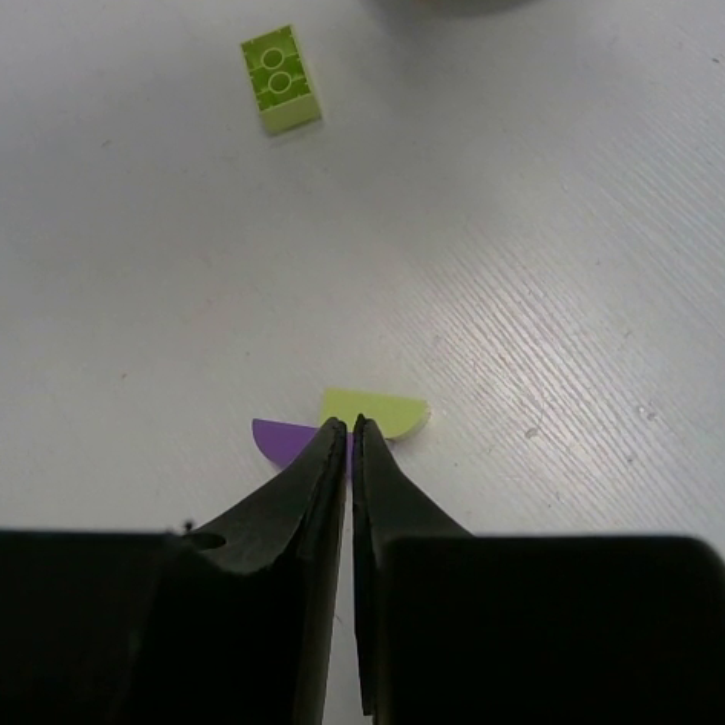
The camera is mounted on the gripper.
How much jaw opening does the lime square brick require, in m? Number only. 0.030
Estimate how far from the lens the lime square brick is. [m] Number only. 0.334
How long is the lime square brick physically, in m? Number only. 0.053
